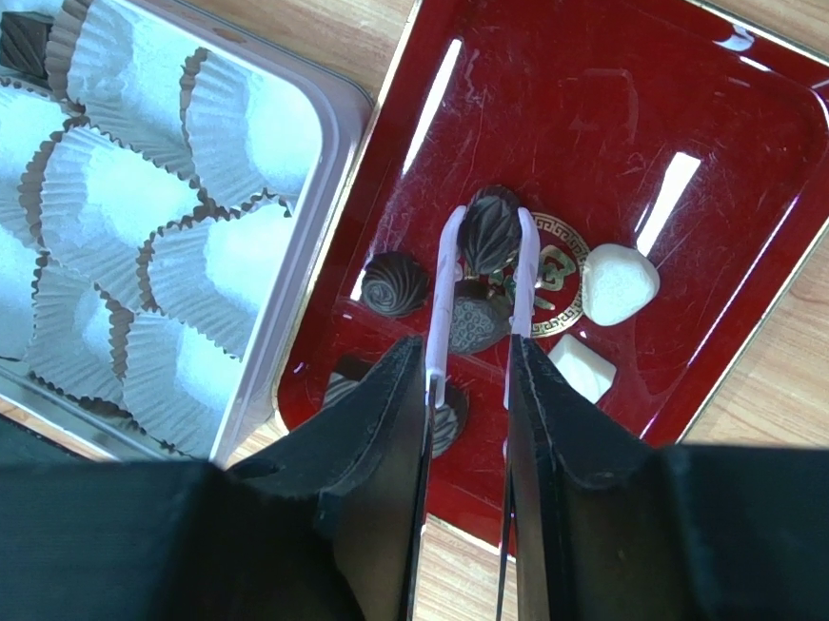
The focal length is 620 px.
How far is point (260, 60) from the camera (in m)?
0.212
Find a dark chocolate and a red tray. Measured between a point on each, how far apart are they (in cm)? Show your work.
Dark chocolate: pixel (392, 281), depth ≈ 25.7 cm
Red tray: pixel (587, 91), depth ≈ 23.5 cm
Offset across the image ≈ 10.6 cm
Depth offset = 25.7 - 23.5 = 2.2 cm
Distance = sqrt(offset across the image^2 + depth offset^2) = sqrt(10.6^2 + 2.2^2) = 10.8 cm
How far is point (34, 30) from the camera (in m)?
0.252
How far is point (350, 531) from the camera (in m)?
0.065
